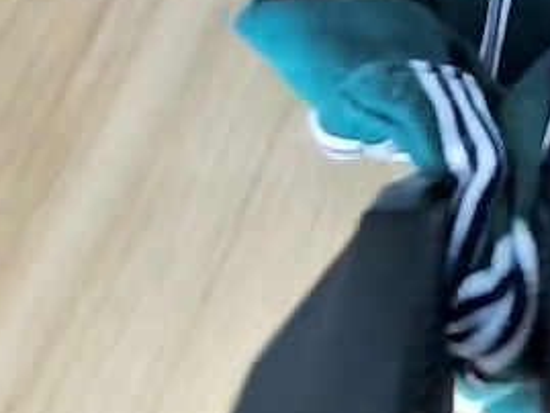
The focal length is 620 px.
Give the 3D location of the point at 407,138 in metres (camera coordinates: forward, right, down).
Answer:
(0.084, 0.018, -0.009)

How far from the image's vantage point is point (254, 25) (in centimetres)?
10.5

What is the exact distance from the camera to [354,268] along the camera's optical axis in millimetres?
69

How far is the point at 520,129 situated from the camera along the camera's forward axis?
86mm

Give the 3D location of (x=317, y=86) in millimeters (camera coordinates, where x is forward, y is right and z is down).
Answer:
(97, 6, -19)

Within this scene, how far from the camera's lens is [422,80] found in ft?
0.277

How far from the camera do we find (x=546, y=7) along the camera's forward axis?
0.373 ft

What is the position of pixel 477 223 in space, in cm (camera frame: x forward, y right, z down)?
(7.4, 2.5, 0.2)

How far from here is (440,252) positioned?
0.068 metres

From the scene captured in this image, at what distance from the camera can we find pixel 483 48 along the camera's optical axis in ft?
0.360

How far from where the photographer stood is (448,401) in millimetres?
65

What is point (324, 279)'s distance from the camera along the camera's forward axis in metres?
0.070
